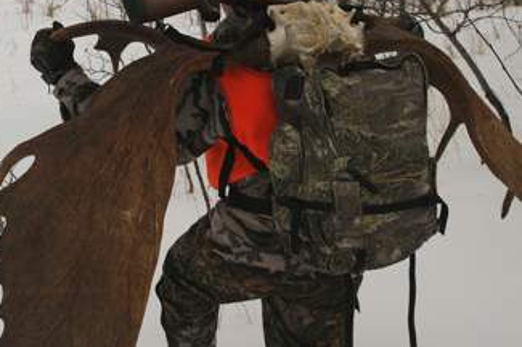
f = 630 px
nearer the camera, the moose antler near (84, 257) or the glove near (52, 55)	moose antler
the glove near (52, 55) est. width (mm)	119
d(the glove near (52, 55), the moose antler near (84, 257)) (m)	0.62
